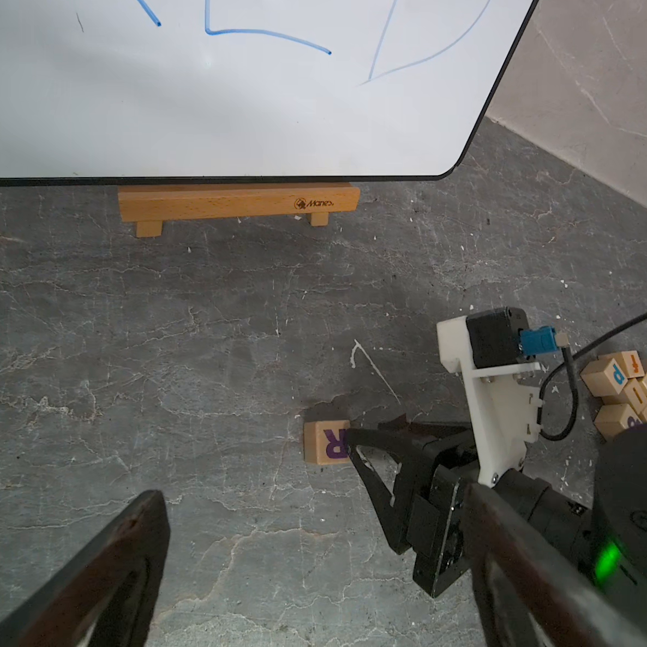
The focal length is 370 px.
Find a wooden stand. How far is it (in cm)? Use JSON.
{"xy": [150, 204], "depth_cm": 25.5}
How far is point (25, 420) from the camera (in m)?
0.240
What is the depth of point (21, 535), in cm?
22.3
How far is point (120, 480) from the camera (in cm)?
24.9
